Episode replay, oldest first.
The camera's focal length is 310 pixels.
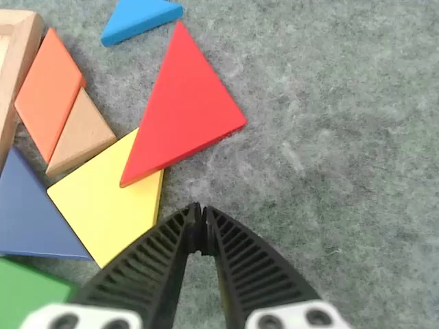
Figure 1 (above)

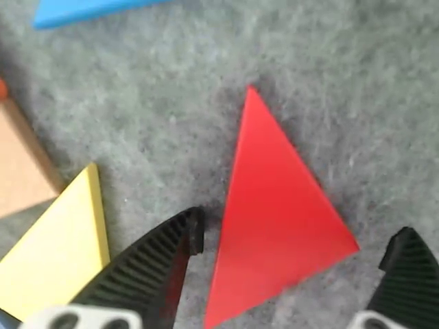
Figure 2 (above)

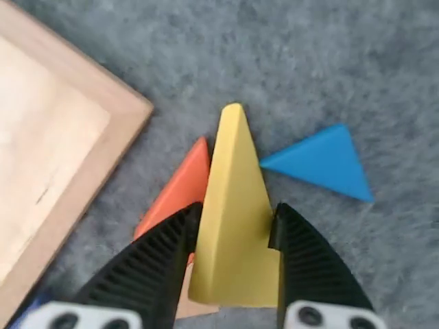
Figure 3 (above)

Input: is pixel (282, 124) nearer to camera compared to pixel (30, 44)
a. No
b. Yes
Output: a. No
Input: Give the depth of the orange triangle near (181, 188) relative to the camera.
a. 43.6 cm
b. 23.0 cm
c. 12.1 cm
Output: c. 12.1 cm
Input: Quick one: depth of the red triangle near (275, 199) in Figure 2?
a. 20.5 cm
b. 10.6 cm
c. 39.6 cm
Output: b. 10.6 cm
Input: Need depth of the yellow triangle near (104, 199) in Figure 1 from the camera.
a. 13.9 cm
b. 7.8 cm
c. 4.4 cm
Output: a. 13.9 cm
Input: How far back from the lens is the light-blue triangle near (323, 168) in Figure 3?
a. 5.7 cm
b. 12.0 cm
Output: b. 12.0 cm
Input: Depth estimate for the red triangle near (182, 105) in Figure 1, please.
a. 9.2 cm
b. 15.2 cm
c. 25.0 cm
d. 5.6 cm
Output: b. 15.2 cm
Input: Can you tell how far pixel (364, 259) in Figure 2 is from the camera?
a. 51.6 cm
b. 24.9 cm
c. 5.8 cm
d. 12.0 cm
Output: d. 12.0 cm
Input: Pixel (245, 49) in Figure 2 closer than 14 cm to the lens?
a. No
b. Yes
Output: b. Yes
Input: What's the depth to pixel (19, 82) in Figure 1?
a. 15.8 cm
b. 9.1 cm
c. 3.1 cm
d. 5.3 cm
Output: a. 15.8 cm
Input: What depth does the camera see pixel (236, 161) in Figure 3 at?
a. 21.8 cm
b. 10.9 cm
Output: b. 10.9 cm
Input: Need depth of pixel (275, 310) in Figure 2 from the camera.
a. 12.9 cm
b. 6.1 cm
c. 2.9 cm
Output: a. 12.9 cm
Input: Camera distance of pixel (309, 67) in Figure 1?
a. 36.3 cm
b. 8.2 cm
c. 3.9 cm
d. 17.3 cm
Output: d. 17.3 cm
